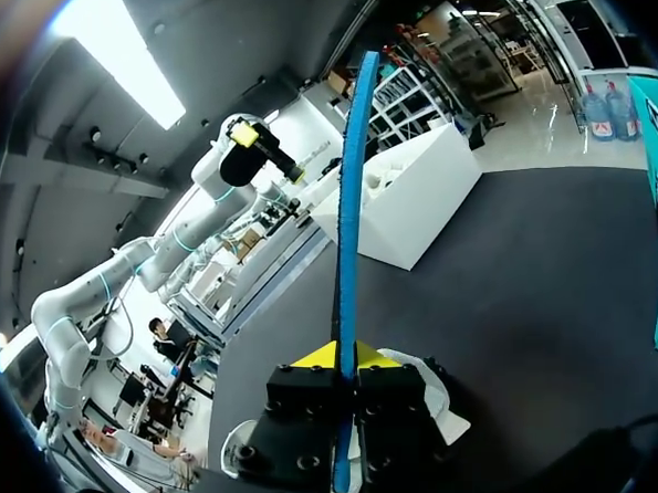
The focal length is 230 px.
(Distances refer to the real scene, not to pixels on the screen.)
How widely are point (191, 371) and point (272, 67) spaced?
537.9 centimetres

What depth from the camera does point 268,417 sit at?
0.062 metres

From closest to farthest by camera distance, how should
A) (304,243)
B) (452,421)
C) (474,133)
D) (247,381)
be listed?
(452,421) → (247,381) → (304,243) → (474,133)

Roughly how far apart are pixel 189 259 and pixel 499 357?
1.883 metres

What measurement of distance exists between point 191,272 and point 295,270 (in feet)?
3.883

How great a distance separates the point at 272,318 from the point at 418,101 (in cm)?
405.5

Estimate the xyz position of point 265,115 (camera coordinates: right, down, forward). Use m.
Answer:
(-1.357, -2.736, 4.185)

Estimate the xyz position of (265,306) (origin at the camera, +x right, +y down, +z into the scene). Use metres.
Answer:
(-0.251, 0.234, 0.871)

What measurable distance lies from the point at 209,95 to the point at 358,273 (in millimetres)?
4356

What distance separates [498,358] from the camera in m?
0.170

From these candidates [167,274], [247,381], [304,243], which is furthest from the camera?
[304,243]

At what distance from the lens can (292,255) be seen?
1.202m

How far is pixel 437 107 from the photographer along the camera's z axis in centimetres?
248.7

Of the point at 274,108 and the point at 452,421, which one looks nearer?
the point at 452,421

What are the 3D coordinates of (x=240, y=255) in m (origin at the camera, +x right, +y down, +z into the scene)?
(-1.729, 0.169, 4.305)

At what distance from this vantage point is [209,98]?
10.384 feet

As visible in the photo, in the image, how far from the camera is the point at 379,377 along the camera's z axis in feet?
0.246

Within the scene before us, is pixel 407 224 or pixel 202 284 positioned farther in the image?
pixel 202 284

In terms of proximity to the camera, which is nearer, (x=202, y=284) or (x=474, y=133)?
(x=474, y=133)

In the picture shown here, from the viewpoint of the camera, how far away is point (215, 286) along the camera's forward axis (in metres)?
4.131

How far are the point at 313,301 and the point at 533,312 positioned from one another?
1.666 ft

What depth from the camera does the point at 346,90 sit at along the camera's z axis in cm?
399.0

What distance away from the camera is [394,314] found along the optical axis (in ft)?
1.132
